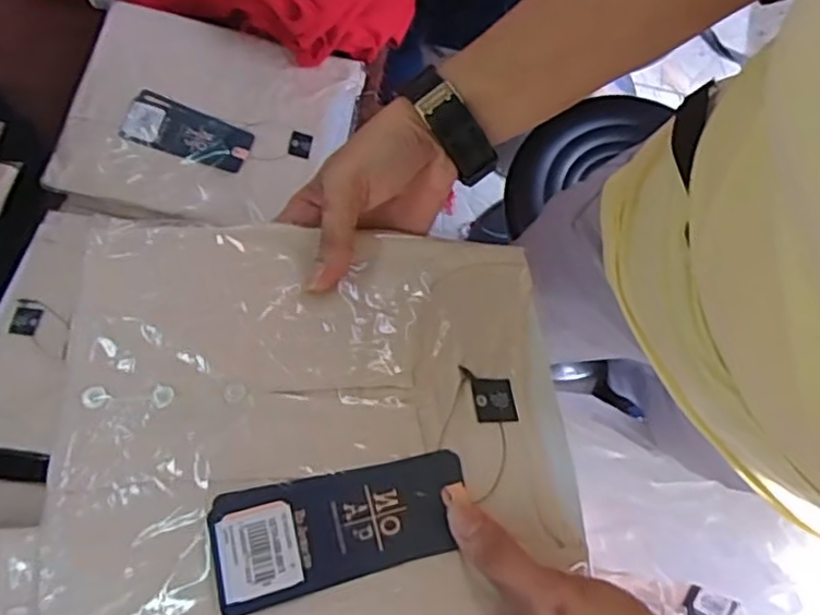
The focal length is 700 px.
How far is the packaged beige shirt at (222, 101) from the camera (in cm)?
70.7
